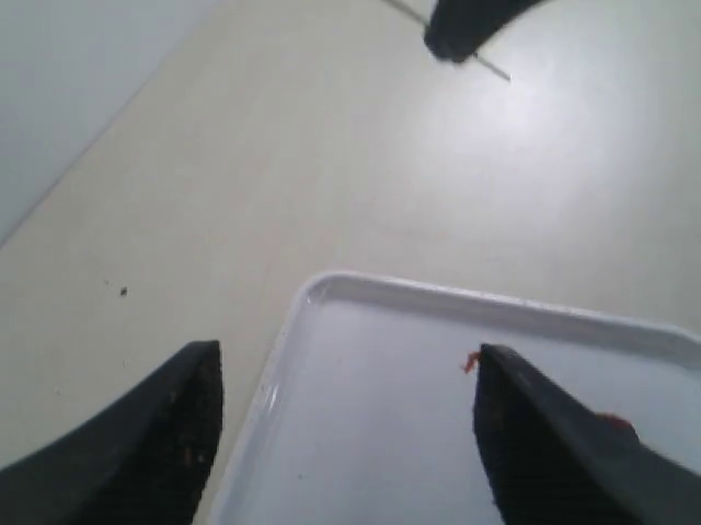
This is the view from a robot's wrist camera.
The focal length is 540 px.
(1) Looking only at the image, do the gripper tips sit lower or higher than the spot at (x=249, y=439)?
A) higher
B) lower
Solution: A) higher
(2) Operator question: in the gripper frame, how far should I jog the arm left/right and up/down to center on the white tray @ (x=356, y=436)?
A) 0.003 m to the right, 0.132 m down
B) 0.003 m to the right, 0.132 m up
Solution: A) 0.003 m to the right, 0.132 m down
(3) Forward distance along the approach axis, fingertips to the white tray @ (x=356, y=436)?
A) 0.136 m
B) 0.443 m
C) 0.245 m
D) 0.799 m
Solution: A) 0.136 m
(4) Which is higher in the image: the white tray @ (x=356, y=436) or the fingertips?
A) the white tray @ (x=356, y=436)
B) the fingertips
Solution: B) the fingertips
